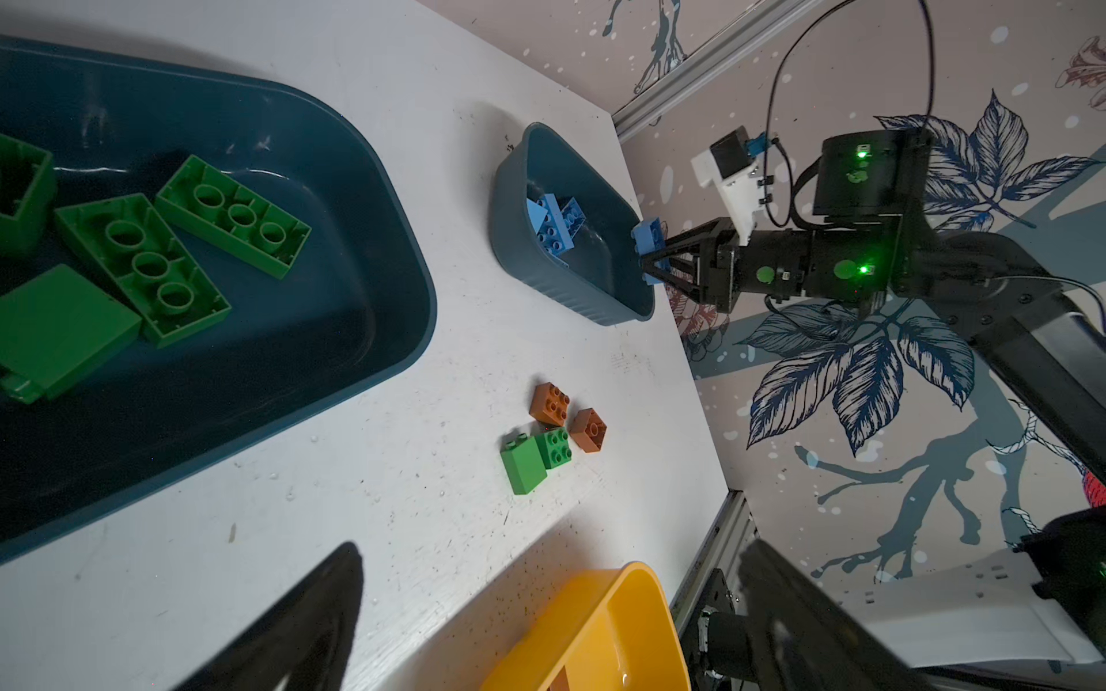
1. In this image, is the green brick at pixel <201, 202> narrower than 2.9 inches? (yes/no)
yes
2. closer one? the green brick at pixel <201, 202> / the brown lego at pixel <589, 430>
That would be the green brick.
